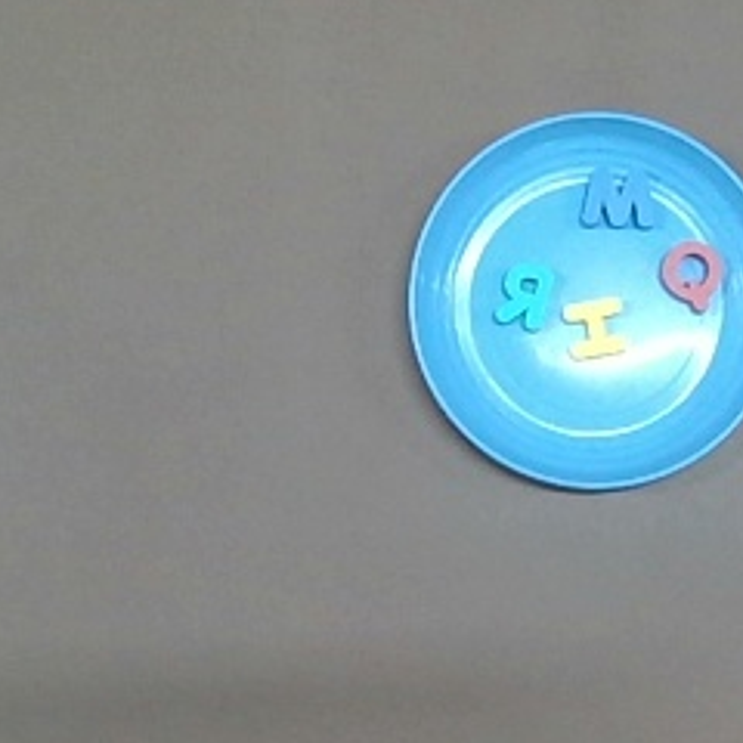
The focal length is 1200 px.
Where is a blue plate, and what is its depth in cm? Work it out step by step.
Location: (599, 419)
Edge pixels: (462, 434), (729, 167)
Size in pixels = sqrt((729 - 462)^2 + (434 - 167)^2) = 378 px
Physical size: about 19.9 cm
Distance = focal length * physical size / size in pixels = 1200 * 19.9 / 378 = 63.2 cm
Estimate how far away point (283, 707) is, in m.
0.662
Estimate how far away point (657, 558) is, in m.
0.659
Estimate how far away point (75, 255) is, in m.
0.650
